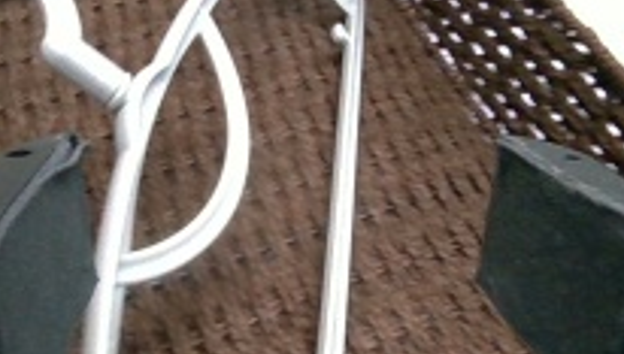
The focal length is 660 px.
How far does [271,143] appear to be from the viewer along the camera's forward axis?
29.6 centimetres

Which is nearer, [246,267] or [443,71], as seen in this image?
[246,267]

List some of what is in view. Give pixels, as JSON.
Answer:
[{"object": "hanger", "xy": [334, 258]}]

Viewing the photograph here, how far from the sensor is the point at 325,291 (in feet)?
0.835

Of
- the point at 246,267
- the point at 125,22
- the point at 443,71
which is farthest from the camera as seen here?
the point at 443,71

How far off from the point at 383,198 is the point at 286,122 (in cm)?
5.7

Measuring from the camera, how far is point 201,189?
0.893 ft

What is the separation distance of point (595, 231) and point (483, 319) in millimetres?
186

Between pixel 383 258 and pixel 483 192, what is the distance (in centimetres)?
6.6

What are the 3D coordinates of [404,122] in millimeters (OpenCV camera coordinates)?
(43, -25, 324)

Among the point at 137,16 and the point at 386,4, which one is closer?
the point at 137,16

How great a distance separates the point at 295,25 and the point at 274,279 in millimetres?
151

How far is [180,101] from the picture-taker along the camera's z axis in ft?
0.981

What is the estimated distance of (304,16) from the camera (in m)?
0.355

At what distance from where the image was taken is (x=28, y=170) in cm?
9.3

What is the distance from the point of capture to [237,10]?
346 millimetres

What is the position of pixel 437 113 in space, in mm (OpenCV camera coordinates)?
(60, -30, 334)

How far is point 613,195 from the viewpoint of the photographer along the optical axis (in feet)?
0.307
